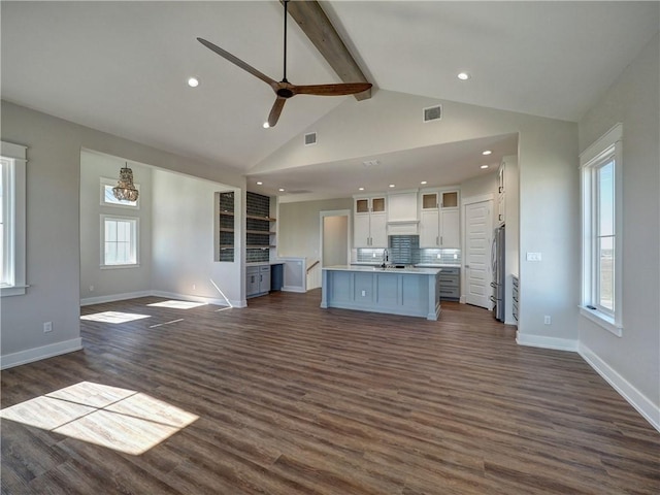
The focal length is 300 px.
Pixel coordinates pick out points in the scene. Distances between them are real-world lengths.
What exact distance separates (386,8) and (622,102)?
236 cm

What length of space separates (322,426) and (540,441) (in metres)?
1.49

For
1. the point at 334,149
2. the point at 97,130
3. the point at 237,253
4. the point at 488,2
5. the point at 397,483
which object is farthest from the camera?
the point at 237,253

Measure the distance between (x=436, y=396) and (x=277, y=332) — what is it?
2.65m

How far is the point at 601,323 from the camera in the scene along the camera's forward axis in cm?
308

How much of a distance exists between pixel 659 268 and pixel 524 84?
230 centimetres

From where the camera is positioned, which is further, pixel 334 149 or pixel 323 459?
pixel 334 149

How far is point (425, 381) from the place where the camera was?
2.91m

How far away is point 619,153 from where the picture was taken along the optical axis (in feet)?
9.02

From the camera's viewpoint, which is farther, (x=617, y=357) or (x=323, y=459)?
(x=617, y=357)

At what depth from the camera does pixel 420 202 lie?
7863 millimetres

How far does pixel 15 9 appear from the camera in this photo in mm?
2490

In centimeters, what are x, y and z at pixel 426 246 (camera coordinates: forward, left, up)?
(772, -251, 1)

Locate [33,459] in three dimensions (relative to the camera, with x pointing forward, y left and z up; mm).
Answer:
(1858, 1860, -1330)

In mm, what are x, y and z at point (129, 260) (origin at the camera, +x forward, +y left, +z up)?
(7578, 5132, -330)

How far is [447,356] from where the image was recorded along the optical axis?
141 inches

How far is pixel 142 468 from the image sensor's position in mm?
1771

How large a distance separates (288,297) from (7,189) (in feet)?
18.2

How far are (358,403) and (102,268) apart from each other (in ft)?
23.6

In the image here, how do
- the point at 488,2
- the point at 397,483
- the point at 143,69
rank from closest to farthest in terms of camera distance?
the point at 397,483 → the point at 488,2 → the point at 143,69

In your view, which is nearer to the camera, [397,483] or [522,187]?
[397,483]

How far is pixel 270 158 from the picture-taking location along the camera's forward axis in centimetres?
594

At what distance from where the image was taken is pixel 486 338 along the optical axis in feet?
13.9
